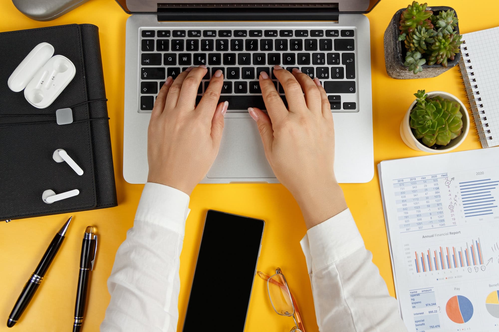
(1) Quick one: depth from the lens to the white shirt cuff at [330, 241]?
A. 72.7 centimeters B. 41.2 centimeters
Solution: B
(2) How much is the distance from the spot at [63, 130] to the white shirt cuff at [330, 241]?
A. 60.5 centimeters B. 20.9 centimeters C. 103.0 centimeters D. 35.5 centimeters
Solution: D
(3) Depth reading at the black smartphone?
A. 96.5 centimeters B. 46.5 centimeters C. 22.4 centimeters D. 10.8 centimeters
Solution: B
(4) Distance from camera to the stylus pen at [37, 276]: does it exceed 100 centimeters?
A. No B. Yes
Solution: A
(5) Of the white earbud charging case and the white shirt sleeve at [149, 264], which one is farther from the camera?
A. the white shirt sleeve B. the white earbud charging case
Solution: B
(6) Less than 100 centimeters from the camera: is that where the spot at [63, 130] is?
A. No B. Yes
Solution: B
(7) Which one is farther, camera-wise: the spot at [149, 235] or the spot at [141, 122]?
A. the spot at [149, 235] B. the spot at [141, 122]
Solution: B
